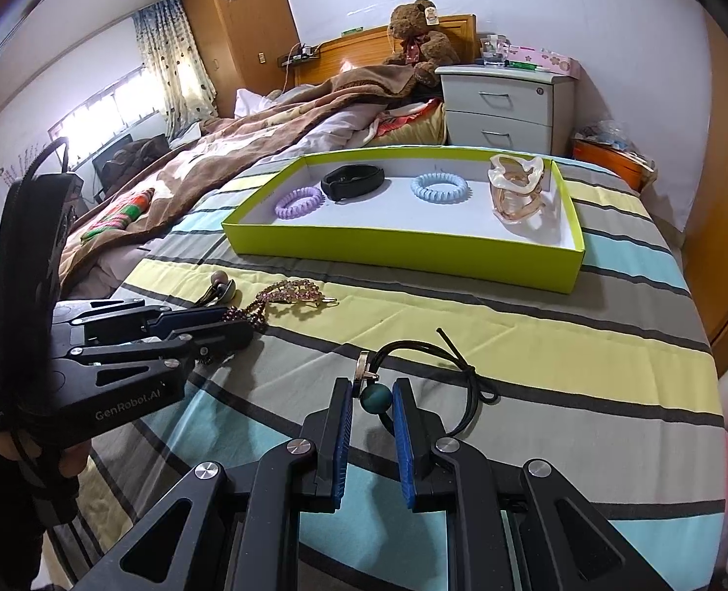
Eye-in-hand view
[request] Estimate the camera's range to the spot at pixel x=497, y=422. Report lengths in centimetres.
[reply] 11.7 centimetres
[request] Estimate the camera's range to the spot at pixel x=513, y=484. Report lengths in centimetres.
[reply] 6.1 centimetres
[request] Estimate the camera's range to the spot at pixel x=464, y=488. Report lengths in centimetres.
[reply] 5.8 centimetres
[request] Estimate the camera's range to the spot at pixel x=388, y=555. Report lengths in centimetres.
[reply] 8.6 centimetres
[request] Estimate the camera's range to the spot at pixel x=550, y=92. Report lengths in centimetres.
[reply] 59.9 centimetres
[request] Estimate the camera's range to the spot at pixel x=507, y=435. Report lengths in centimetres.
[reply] 11.2 centimetres
